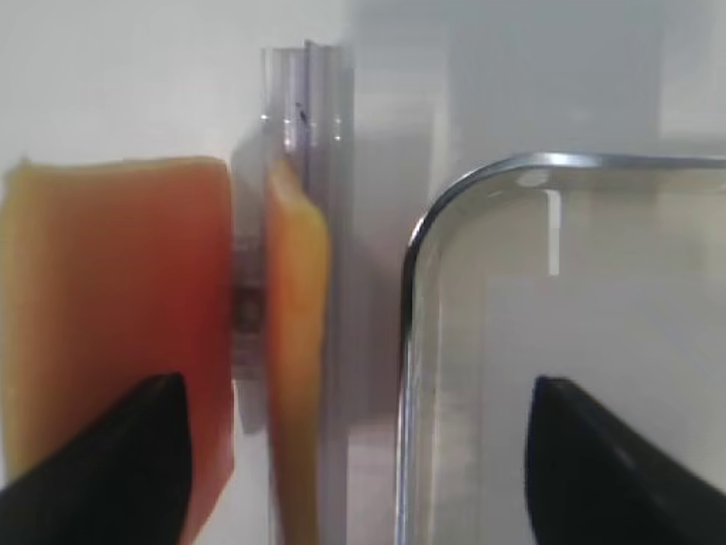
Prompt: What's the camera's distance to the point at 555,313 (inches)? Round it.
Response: 7 in

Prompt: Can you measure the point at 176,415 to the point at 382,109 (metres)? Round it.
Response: 0.10 m

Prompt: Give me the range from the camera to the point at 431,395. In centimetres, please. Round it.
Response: 19 cm

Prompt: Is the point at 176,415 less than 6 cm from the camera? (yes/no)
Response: no

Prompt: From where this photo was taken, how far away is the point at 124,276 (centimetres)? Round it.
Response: 10 cm

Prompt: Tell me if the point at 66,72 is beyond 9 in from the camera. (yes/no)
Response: no

